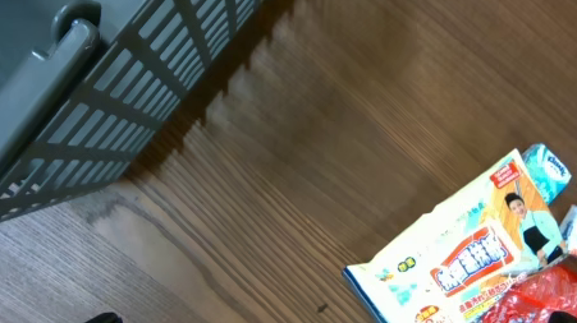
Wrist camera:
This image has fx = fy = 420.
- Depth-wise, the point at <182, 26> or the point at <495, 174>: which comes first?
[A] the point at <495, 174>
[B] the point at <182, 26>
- [B] the point at <182, 26>
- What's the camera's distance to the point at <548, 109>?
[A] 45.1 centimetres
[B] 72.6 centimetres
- [A] 45.1 centimetres
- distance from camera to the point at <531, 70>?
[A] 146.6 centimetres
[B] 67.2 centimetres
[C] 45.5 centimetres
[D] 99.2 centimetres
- [C] 45.5 centimetres
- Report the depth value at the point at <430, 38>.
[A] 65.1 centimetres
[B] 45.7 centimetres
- [B] 45.7 centimetres
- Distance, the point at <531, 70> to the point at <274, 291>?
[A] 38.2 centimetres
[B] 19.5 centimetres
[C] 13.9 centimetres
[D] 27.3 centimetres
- [A] 38.2 centimetres
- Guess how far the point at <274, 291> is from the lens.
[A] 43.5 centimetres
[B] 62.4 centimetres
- [A] 43.5 centimetres
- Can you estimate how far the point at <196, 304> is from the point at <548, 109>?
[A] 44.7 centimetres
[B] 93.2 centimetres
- [A] 44.7 centimetres
